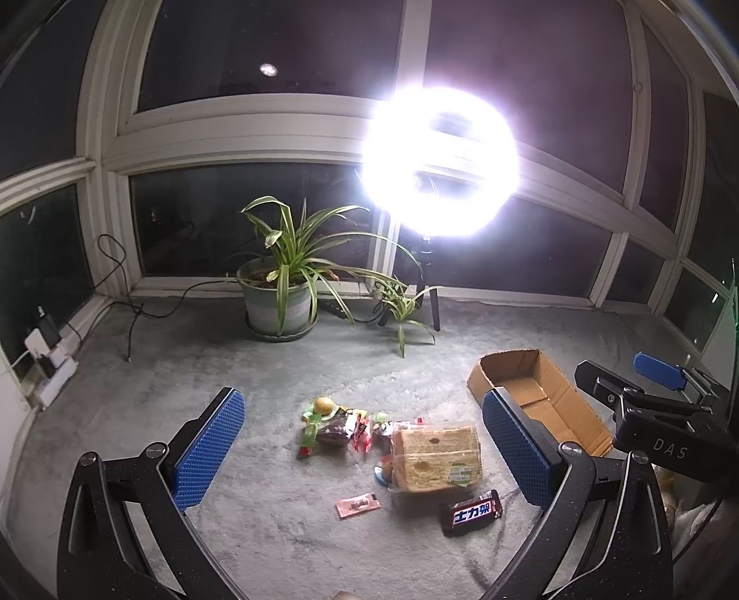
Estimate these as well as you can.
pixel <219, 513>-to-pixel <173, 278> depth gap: 408 mm
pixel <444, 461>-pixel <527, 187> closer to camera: Pixel <444, 461>
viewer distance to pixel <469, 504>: 266 mm
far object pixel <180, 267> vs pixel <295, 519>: Pixel <180, 267>
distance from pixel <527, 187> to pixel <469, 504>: 678 mm
